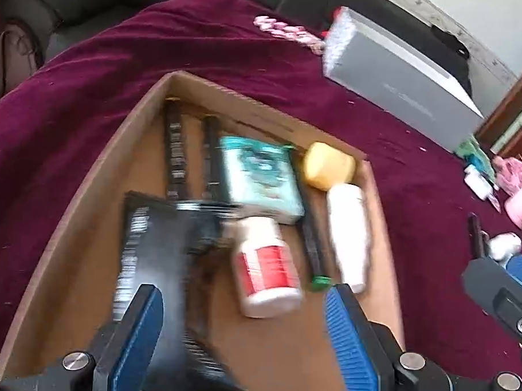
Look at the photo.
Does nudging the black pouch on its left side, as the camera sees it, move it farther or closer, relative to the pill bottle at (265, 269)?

closer

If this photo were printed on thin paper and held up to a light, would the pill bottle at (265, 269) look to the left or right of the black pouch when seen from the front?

right

